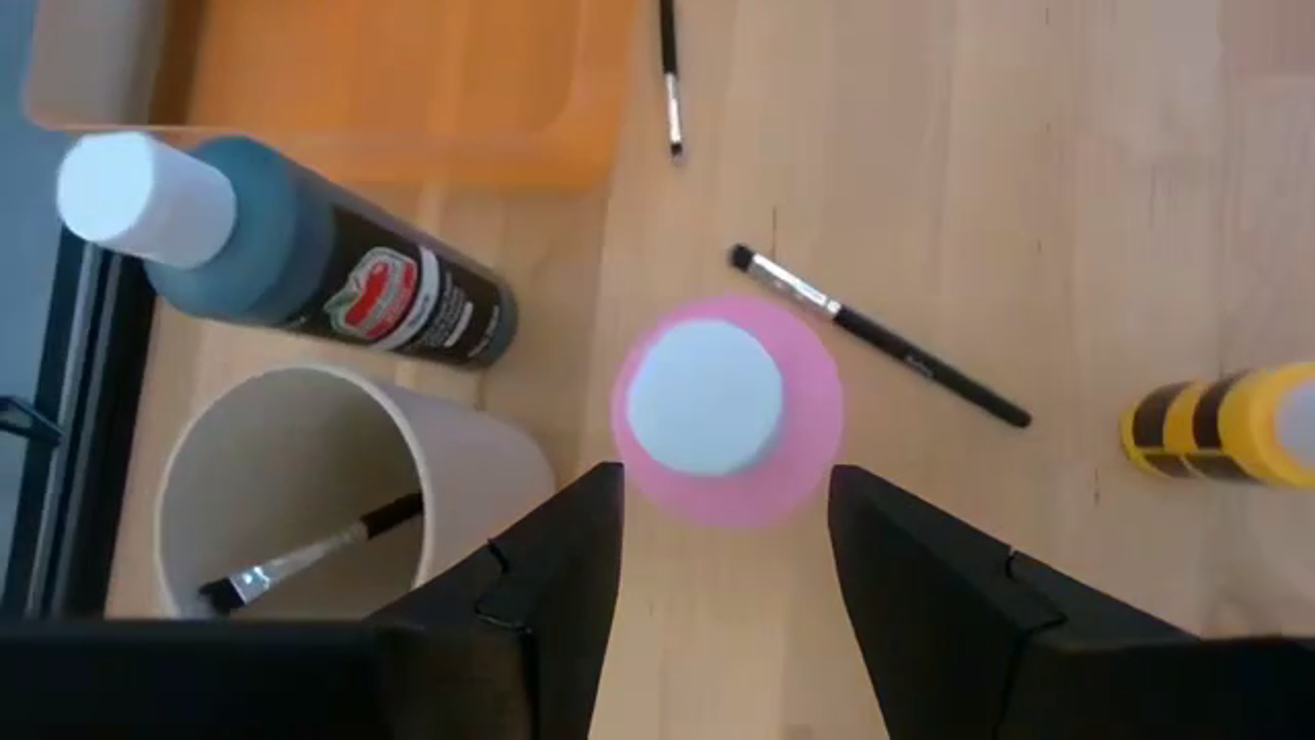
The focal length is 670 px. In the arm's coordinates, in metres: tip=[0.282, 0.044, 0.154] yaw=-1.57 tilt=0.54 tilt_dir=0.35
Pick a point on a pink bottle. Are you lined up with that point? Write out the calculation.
Pink bottle: pixel (730, 414)
Spot straight below the gripper: (734, 491)
Gap right in the picture ≈ 0.001 m
Gap up in the picture ≈ 0.013 m
Picture right, in the arm's axes = (cos(yaw), sin(yaw)) = (cos(-1.57), sin(-1.57)) = (0.001, -1.000)
Picture up, in the arm's axes = (-sin(yaw), cos(yaw)) = (1.000, 0.001)
Move = gap right × picture right + gap up × picture up = 0.001 × (0.001, -1.000) + 0.013 × (1.000, 0.001) = (0.013, -0.001) m
New position = tip + move = (0.282, 0.044) + (0.013, -0.001) = (0.295, 0.043) m
Distance to move = √(0.013² + (-0.001)²) = 0.013 m
Lined up (within 0.02 m)? 0.013 < 0.02, so yes
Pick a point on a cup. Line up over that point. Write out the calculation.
Cup: pixel (196, 463)
Spot straight below the gripper: (734, 491)
Gap right in the picture ≈ -0.154 m
Gap up in the picture ≈ 0.007 m
Picture right, in the arm's axes = (cos(yaw), sin(yaw)) = (cos(-1.57), sin(-1.57)) = (0.001, -1.000)
Picture up, in the arm's axes = (-sin(yaw), cos(yaw)) = (1.000, 0.001)
Move = gap right × picture right + gap up × picture up = -0.154 × (0.001, -1.000) + 0.007 × (1.000, 0.001) = (0.007, 0.154) m
New position = tip + move = (0.282, 0.044) + (0.007, 0.154) = (0.289, 0.198) m
Distance to move = √(0.007² + 0.154²) = 0.154 m
Lined up before moving (within 0.02 m)? 0.154 ≥ 0.02, so no
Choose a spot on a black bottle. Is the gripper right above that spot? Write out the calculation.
Black bottle: pixel (290, 247)
Spot straight below the gripper: (734, 491)
Gap right in the picture ≈ -0.116 m
Gap up in the picture ≈ 0.062 m
Picture right, in the arm's axes = (cos(yaw), sin(yaw)) = (cos(-1.57), sin(-1.57)) = (0.001, -1.000)
Picture up, in the arm's axes = (-sin(yaw), cos(yaw)) = (1.000, 0.001)
Move = gap right × picture right + gap up × picture up = -0.116 × (0.001, -1.000) + 0.062 × (1.000, 0.001) = (0.062, 0.116) m
New position = tip + move = (0.282, 0.044) + (0.062, 0.116) = (0.344, 0.160) m
Distance to move = √(0.062² + 0.116²) = 0.132 m
Lined up (within 0.02 m)? 0.132 ≥ 0.02, so no
